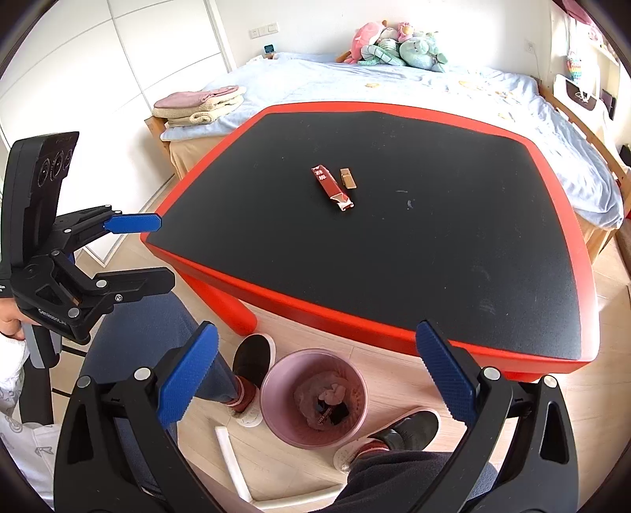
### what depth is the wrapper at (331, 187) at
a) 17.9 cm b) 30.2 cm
b)

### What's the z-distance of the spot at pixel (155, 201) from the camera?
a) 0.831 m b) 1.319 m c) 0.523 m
b)

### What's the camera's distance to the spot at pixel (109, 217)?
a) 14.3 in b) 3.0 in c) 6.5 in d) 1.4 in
c)

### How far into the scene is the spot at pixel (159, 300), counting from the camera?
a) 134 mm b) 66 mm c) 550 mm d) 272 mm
d)

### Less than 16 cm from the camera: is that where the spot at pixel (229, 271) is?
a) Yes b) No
b)

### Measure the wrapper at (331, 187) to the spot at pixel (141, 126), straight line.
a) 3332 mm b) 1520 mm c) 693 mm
b)

